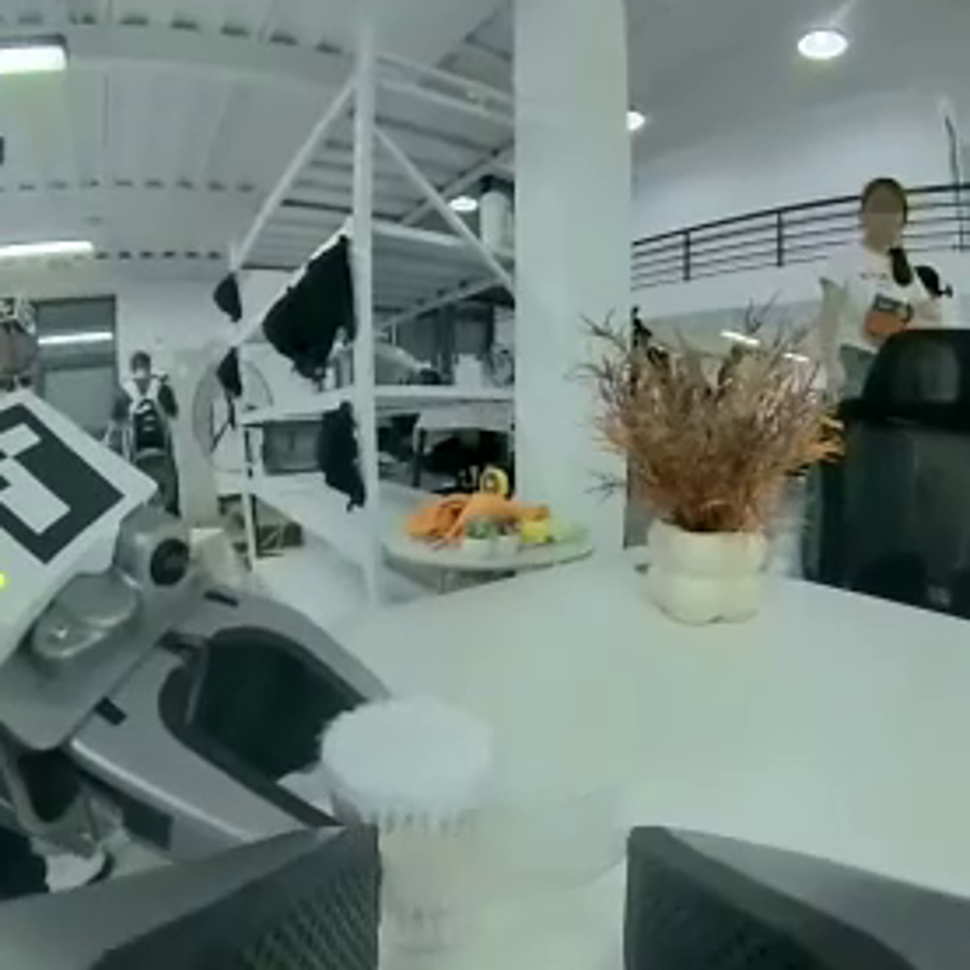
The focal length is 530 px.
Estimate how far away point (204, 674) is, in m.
0.191
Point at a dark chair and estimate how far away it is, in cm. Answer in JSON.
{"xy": [968, 506], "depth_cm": 67.5}
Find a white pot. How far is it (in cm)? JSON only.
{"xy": [709, 572], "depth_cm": 42.0}
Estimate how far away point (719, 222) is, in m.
5.608
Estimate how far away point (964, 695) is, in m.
0.321
